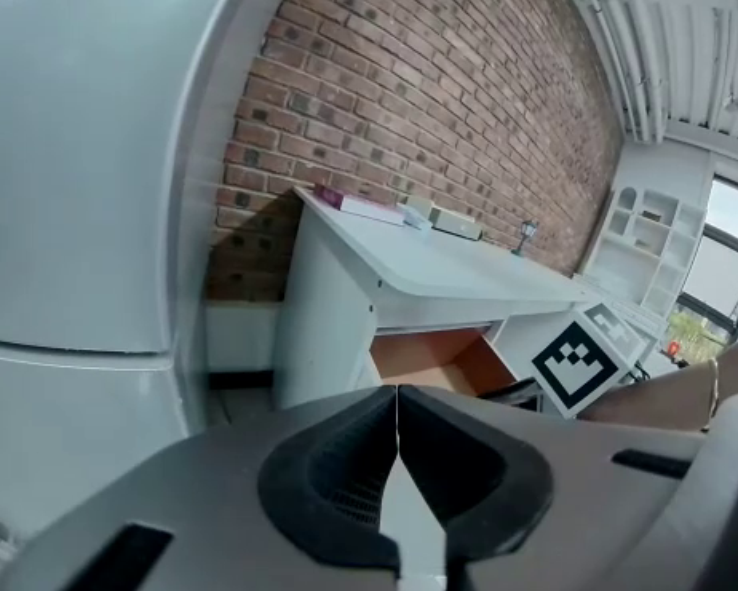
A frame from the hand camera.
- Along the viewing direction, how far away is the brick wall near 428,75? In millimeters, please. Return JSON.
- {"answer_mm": 607}
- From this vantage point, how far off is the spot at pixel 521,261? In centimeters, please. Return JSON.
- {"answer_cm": 84.6}
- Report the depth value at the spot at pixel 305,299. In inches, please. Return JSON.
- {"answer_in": 20.6}
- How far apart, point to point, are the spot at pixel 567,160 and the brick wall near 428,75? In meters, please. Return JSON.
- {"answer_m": 1.316}
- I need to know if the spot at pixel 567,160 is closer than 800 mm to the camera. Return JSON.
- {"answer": false}
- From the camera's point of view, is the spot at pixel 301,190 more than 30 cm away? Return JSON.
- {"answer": true}
